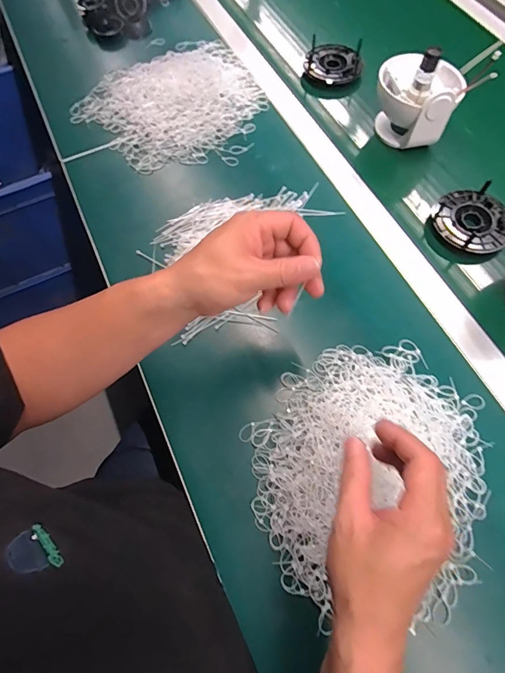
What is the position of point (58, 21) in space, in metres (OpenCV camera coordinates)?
(-0.362, -0.585, 0.723)

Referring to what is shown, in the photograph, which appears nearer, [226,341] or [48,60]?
[226,341]

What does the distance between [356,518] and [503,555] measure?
21.8 centimetres

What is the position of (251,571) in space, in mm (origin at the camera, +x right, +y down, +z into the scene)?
(-1, 224, 370)

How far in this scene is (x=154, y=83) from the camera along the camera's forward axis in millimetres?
626

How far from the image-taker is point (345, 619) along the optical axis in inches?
9.65

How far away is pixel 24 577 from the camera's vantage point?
20.7 centimetres

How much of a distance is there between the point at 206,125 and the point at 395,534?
599 millimetres

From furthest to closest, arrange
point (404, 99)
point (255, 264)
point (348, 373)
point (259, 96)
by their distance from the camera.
1. point (259, 96)
2. point (404, 99)
3. point (348, 373)
4. point (255, 264)

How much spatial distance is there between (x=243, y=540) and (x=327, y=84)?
0.685 m

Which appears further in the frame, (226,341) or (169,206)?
(169,206)

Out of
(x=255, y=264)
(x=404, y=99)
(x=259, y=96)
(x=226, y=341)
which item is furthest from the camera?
(x=259, y=96)

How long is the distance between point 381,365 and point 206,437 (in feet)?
0.696

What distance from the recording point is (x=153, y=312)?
326 mm

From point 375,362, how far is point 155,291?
255mm

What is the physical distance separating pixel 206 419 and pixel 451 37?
1.224 meters

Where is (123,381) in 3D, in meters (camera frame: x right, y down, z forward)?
(-0.392, 0.136, 1.185)

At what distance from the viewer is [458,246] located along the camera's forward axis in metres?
0.500

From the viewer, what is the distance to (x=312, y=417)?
40.6 centimetres

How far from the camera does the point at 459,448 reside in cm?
39.6

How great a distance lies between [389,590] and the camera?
23.8 centimetres

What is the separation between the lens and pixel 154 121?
1.987 feet

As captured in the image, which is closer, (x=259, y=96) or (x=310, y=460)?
(x=310, y=460)
